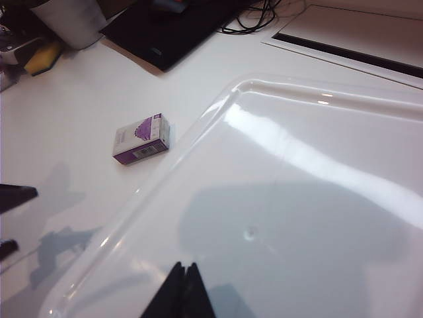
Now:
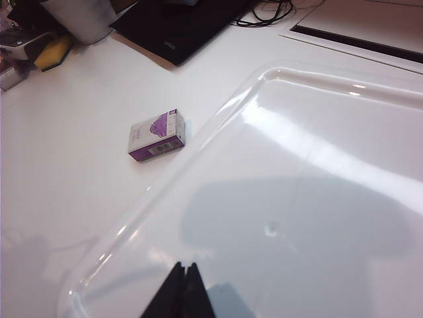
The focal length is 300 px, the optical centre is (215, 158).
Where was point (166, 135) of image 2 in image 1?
[150, 139]
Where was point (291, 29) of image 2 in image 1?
[273, 37]
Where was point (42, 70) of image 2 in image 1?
[32, 75]
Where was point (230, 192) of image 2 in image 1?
[210, 193]
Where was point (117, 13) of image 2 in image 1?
[107, 19]
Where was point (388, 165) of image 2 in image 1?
[358, 167]
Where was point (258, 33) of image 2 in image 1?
[242, 40]
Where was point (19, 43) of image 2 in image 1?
[9, 48]
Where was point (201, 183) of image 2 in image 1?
[183, 185]
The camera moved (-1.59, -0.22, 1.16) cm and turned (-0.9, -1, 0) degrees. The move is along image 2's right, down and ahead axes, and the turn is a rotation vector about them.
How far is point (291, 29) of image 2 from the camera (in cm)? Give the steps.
Match in image 1: (273, 37)
Lens distortion: small
With the camera's turn undone = (273, 37) rotated by (0.9, 1, 0) degrees = (279, 31)
Shift in x = 279 - 291 = -12 px
Pixels from centre = 279 - 215 = 64 px
Depth = (focal length * move right - pixels from centre * move ahead) / shift = (300 * (-1.59) - 64 * 1.16) / (-12) = (-477 - 74.24) / (-12) = -551.24 / (-12) = 45.9 cm
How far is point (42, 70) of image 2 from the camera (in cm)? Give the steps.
Match in image 1: (32, 75)
Lens distortion: small
With the camera's turn undone = (32, 75) rotated by (0.9, 1, 0) degrees = (38, 71)
Shift in x = 38 - 42 = -4 px, too small to triangulate
Depth ~ 80.2 cm
